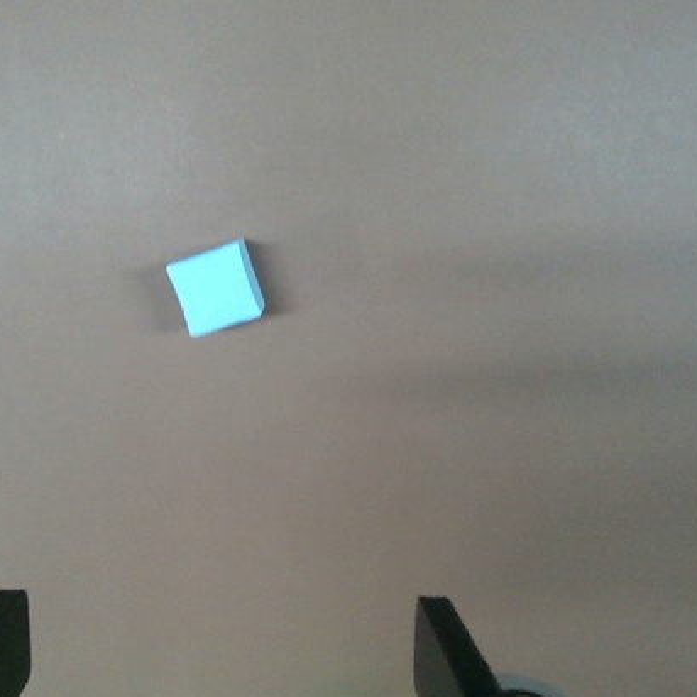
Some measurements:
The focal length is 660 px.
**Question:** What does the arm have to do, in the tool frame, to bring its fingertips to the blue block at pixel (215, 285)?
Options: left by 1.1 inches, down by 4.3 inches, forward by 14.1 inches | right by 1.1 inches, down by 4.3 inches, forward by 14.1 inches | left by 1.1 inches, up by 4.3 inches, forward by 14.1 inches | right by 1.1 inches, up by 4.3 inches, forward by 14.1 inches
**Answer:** left by 1.1 inches, up by 4.3 inches, forward by 14.1 inches

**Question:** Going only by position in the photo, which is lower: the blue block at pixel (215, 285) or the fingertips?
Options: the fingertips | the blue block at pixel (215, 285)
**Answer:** the fingertips

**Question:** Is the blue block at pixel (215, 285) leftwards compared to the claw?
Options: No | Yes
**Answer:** Yes

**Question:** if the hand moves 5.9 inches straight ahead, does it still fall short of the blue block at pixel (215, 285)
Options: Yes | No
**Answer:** Yes

